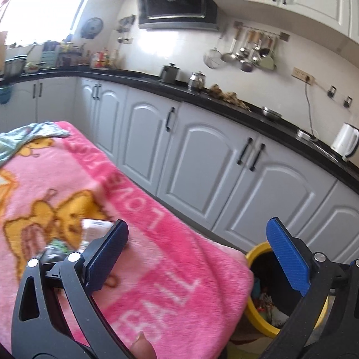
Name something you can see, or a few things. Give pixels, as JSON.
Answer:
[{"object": "green-white cloth", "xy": [9, 143]}]

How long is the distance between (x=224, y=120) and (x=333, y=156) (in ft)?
2.306

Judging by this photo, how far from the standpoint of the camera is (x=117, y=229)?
10.1 cm

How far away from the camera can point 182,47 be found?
115.1cm

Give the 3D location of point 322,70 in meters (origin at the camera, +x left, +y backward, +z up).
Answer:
(-0.954, -0.656, 0.749)

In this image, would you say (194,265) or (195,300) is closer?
(195,300)

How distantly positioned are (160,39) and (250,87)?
3.331 feet

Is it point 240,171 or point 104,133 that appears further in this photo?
point 104,133

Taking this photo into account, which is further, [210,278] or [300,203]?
[300,203]

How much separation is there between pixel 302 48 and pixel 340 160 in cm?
82.3

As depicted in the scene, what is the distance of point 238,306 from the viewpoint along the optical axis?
0.185 metres

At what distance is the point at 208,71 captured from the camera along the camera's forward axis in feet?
3.706

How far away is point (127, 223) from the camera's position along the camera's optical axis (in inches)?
10.82

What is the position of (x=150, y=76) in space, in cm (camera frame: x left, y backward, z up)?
(28.4, -132.5, 92.4)

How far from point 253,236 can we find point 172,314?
745mm

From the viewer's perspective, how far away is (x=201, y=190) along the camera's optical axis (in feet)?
2.833

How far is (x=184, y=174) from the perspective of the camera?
892 mm

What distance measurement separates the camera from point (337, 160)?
606mm
